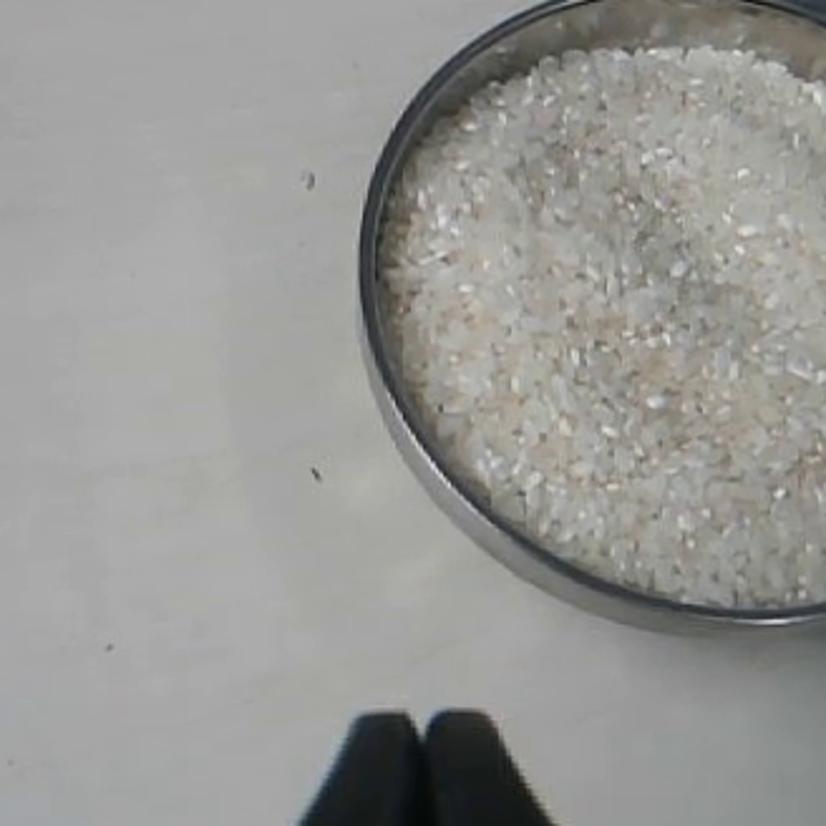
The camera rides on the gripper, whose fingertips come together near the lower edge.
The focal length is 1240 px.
* **horizontal and vertical fingertip correction for the rice at x=693, y=323:** right by 6 cm, then up by 1 cm
* **fingertip plane to the rice at x=693, y=323:** 14 cm
* **the bowl at x=472, y=522 side relative to gripper (left/right):** right
